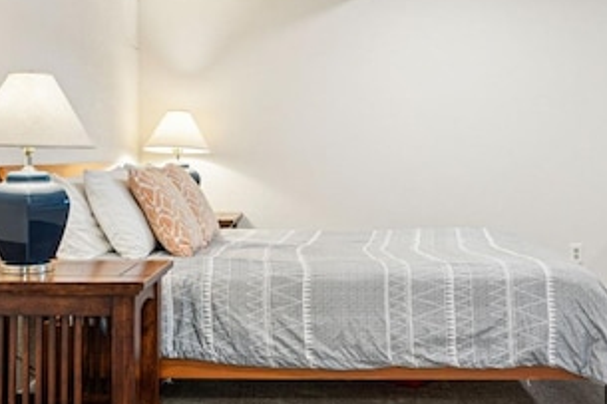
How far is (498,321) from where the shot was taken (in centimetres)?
299

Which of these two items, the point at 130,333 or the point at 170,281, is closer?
the point at 130,333

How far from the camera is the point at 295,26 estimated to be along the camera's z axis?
5432 millimetres

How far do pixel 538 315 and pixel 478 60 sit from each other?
2823 mm

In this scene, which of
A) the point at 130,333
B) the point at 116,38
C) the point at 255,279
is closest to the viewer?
the point at 130,333

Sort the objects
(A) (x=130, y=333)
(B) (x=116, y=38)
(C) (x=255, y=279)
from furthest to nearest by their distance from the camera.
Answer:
1. (B) (x=116, y=38)
2. (C) (x=255, y=279)
3. (A) (x=130, y=333)

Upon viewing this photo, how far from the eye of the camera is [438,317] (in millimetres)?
3002

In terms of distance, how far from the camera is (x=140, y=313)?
2869 mm

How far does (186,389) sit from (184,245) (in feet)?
2.27

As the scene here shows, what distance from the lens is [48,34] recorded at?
3680 millimetres

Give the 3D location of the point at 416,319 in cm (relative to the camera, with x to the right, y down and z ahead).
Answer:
(44, 45, 301)

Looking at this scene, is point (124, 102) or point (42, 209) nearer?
point (42, 209)

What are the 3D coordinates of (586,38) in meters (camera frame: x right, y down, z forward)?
(1.97, -1.14, 5.36)

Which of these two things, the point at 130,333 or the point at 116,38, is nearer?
the point at 130,333

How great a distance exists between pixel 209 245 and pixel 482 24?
8.85 feet

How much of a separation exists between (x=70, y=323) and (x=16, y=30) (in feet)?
4.27

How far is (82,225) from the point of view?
330 cm

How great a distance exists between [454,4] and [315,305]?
3.09 metres

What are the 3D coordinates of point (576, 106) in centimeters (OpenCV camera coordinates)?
(190, -67, 538)

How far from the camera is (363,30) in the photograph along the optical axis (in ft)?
17.8

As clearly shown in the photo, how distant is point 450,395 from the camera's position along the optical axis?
351 centimetres

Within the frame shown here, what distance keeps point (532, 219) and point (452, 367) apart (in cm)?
268

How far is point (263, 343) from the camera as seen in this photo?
3.03 m
